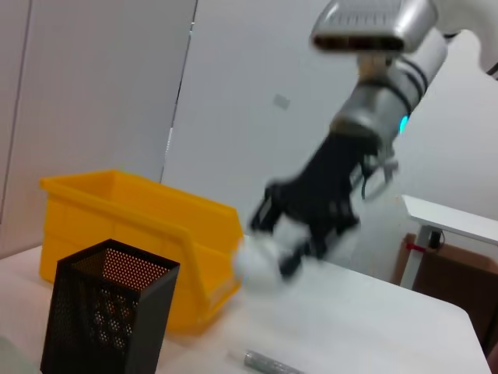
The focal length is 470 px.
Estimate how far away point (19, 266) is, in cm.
58.4
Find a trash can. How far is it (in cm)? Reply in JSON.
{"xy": [133, 211], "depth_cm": 48.8}
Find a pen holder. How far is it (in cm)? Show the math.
Position in the image: (105, 312)
Edge pixels: (51, 302), (167, 322)
Span in pixels = √((167 − 51)² + (322 − 302)²) = 118 px
Physical span ≈ 9.8 cm
Distance from the camera = focal length × physical span ÷ span in pixels = 470 × 9.8 ÷ 118 = 39.0 cm
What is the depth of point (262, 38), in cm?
84.8
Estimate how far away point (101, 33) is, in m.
0.655
